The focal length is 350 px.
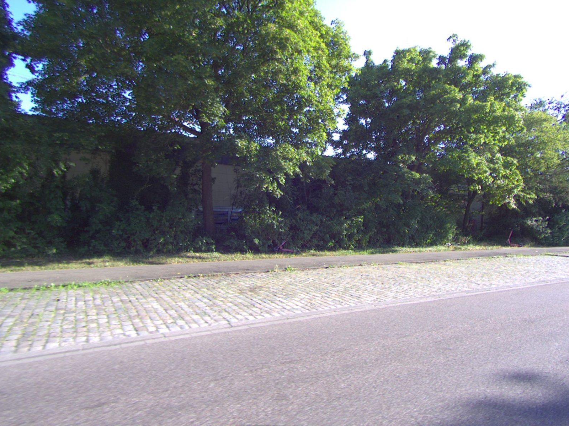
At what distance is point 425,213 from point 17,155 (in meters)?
19.9

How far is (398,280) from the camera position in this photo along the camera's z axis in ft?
30.3

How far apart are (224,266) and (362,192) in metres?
10.3

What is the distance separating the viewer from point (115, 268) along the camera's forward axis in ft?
31.9

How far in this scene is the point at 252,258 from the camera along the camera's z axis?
41.3ft

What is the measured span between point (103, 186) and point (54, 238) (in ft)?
8.53

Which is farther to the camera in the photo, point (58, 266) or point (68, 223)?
point (68, 223)

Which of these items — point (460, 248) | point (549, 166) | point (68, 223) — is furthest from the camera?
point (549, 166)

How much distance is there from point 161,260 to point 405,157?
43.2 ft

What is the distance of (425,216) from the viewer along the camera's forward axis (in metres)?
20.9

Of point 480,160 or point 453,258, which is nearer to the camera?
point 453,258

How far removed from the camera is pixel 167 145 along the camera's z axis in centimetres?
1611

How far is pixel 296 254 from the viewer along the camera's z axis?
14.3 metres

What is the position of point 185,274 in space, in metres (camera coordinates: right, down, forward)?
(-2.67, 1.59, 9.29)

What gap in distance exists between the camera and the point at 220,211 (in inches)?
791

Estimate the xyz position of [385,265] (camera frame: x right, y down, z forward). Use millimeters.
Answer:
(3465, 1732, 12200)

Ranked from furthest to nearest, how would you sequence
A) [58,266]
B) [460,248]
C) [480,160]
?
[460,248] > [480,160] > [58,266]

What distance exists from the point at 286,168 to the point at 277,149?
790 mm

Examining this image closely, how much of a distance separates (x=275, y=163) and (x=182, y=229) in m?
4.78

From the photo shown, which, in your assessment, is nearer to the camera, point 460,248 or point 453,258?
point 453,258

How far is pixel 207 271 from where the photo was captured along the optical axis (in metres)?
9.70

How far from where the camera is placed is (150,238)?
44.5ft

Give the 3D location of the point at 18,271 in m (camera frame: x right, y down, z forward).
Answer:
(-6.98, 1.46, 8.86)
